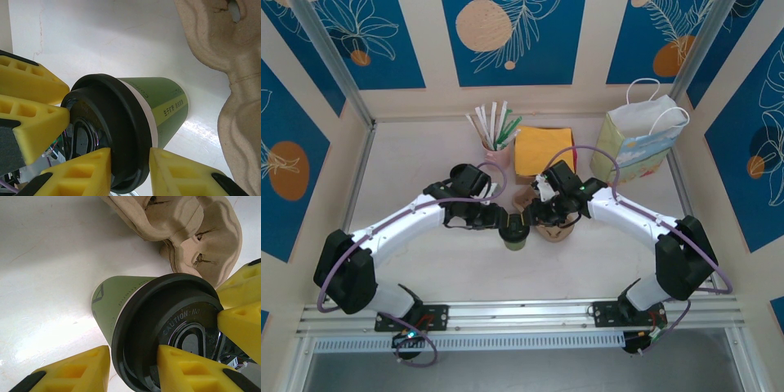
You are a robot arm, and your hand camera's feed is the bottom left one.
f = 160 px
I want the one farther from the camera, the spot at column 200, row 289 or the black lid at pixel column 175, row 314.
It would be the spot at column 200, row 289.
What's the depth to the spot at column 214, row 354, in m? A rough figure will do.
0.12 m from the camera.
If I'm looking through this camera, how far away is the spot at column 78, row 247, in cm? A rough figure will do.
Approximately 17 cm.
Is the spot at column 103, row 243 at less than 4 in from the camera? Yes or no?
no
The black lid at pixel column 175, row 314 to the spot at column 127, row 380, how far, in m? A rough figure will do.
The distance is about 0.05 m.
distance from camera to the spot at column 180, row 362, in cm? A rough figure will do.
About 7 cm from the camera.
